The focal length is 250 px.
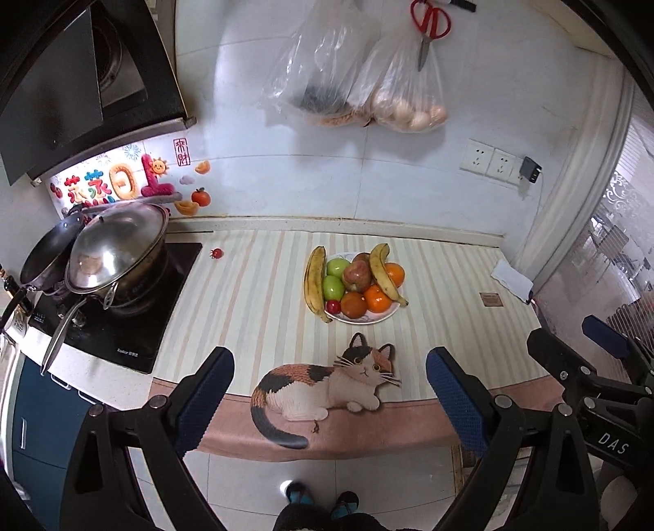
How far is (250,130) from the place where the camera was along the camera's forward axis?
1.620 feet

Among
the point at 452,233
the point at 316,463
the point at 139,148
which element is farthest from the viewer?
the point at 316,463

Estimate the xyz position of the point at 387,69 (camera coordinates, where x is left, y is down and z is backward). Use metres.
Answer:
(-0.108, -0.379, -0.331)

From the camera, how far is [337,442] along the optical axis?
1.155ft

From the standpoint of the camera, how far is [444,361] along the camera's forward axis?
9.6 centimetres

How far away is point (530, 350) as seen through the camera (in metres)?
0.11

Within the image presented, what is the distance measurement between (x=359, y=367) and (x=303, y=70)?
53.8cm

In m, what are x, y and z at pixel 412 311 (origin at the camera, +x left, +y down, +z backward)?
(-0.192, 0.078, -0.549)

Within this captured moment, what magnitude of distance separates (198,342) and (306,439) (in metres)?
0.29

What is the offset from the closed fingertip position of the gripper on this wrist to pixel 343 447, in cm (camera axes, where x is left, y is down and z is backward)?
(-2.5, 25.0, -21.9)

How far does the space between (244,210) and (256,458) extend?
24.41 inches

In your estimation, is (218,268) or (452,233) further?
(452,233)

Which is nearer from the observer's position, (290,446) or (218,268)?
(290,446)

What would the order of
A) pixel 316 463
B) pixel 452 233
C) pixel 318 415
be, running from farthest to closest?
pixel 316 463, pixel 452 233, pixel 318 415

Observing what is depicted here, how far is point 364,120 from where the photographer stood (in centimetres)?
40.6

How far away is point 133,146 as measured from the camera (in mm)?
466

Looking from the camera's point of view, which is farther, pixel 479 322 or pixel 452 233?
pixel 452 233

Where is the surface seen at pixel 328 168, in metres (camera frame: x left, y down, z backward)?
(0.000, -0.270, -0.580)

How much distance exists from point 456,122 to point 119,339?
954 millimetres

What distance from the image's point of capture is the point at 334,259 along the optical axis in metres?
0.57

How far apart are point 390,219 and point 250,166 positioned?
414 mm

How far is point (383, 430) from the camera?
14.53 inches

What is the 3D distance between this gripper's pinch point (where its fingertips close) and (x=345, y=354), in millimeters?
361

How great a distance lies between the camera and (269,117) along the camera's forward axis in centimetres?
47.5

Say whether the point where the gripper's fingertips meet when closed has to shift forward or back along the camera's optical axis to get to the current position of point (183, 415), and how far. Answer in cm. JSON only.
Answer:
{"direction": "back", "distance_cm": 6.4}

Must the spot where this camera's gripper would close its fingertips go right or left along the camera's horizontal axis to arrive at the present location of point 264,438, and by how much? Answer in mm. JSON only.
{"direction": "left", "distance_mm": 108}

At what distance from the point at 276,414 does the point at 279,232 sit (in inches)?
19.41
